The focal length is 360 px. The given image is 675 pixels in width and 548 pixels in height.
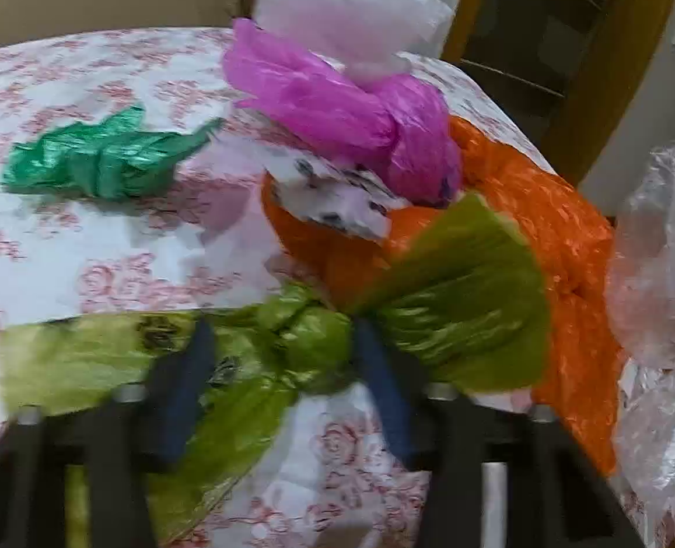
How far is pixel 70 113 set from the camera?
183 mm

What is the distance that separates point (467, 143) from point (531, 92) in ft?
4.966

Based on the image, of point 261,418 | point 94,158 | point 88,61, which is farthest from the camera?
point 88,61

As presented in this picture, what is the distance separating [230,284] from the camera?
14.6 cm

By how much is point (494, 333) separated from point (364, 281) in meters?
0.049

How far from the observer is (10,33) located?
41.6cm

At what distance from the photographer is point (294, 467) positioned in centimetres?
11.1

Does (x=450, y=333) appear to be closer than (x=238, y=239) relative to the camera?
Yes

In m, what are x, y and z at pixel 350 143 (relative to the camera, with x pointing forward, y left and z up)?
(0.139, -0.006, 0.052)

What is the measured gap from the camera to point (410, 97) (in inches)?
5.75

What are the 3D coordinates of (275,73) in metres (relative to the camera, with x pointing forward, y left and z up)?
(0.132, 0.024, 0.084)

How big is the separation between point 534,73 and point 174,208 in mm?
1631

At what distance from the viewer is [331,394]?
0.428 feet

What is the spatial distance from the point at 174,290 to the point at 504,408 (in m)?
0.155

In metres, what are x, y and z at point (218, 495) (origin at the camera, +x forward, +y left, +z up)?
(0.096, 0.035, -0.074)

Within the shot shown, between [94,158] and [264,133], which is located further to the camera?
[264,133]

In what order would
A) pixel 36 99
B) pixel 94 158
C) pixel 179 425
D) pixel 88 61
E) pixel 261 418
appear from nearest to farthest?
pixel 179 425, pixel 261 418, pixel 94 158, pixel 36 99, pixel 88 61

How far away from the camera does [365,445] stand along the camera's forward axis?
12.2 cm

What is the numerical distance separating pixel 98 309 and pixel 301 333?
8.3cm

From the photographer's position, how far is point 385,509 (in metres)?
0.109

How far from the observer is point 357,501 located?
109mm

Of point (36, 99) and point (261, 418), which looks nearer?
point (261, 418)

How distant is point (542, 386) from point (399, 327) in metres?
0.082
